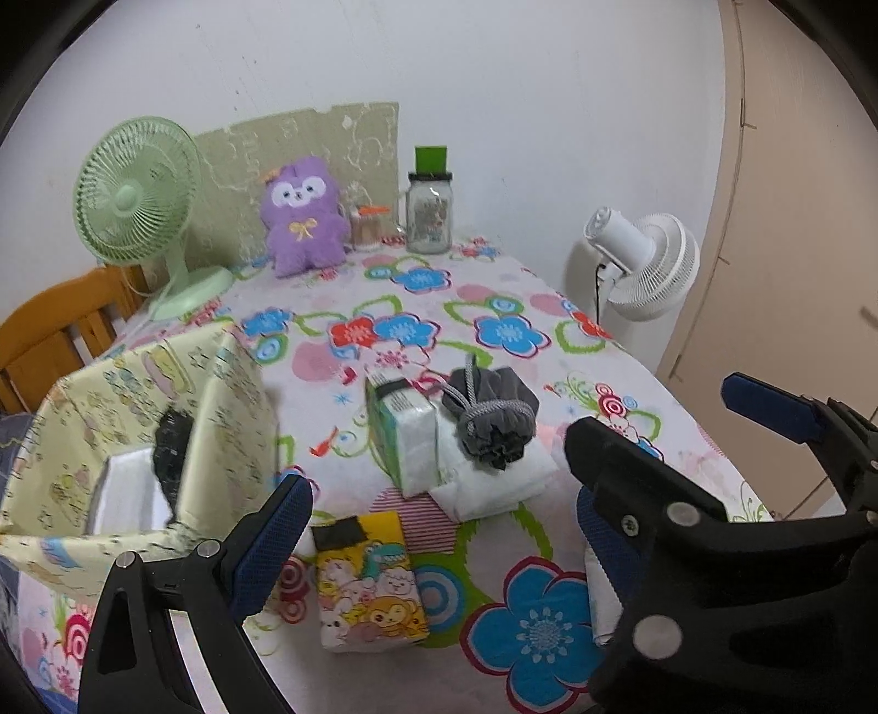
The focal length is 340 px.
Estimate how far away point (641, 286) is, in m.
0.633
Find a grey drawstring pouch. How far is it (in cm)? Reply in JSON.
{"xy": [491, 418], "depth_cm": 17.9}
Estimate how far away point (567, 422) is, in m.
0.259
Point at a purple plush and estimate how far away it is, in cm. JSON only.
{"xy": [305, 217], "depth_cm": 45.2}
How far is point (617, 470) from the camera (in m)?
0.071
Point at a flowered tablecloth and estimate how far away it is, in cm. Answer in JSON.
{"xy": [494, 296], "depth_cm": 42.6}
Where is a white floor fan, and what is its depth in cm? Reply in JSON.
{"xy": [648, 263], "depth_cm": 62.2}
